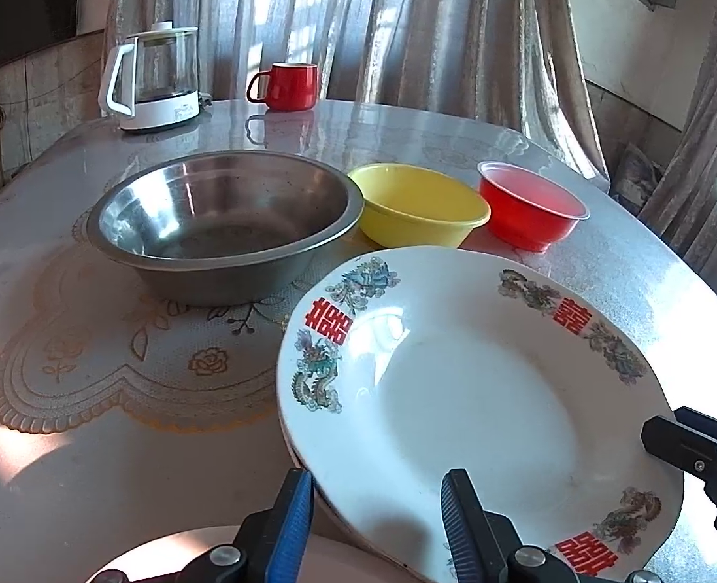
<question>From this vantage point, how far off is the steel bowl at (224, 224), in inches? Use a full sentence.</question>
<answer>Looking through the camera, the steel bowl at (224, 224) is about 11.4 inches away.</answer>
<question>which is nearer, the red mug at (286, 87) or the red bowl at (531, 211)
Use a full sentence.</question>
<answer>The red mug at (286, 87) and the red bowl at (531, 211) differ in depth, and the closer of them is the red bowl.</answer>
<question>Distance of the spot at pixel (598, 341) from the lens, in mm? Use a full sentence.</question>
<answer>From the viewpoint of this photo, the spot at pixel (598, 341) is 202 millimetres away.</answer>
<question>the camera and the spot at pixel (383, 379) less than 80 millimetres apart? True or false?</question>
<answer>False</answer>
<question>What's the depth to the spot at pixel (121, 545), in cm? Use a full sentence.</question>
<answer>From the viewpoint of this photo, the spot at pixel (121, 545) is 11.5 centimetres away.</answer>
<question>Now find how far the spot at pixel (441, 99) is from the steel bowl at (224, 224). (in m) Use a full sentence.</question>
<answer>The actual distance between the steel bowl at (224, 224) and the spot at pixel (441, 99) is close to 1.684 metres.</answer>
